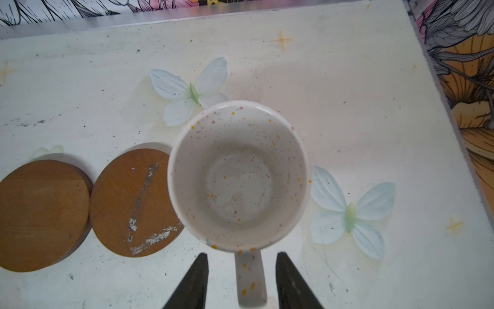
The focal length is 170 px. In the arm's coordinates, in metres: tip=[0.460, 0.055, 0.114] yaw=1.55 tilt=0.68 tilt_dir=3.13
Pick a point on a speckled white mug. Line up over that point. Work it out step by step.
Speckled white mug: at (238, 174)
Spot straight below the gripper: (240, 254)
Error right in the picture: about -0.002 m
Error up in the picture: about 0.059 m
Picture right, in the arm's axes = (cos(yaw), sin(yaw)) = (cos(1.55), sin(1.55)) = (0.021, 1.000)
Picture up, in the arm's axes = (-sin(yaw), cos(yaw)) = (-1.000, 0.021)
Move = error right * picture right + error up * picture up = -0.002 * (0.021, 1.000) + 0.059 * (-1.000, 0.021) = (-0.059, -0.001) m
Goal = tip + move = (0.460, 0.055) + (-0.059, -0.001) = (0.401, 0.054) m
Distance to move = sqrt((-0.059)^2 + (-0.001)^2) = 0.059 m
Lined up already (within 0.02 m)? 0.059 >= 0.02, so no
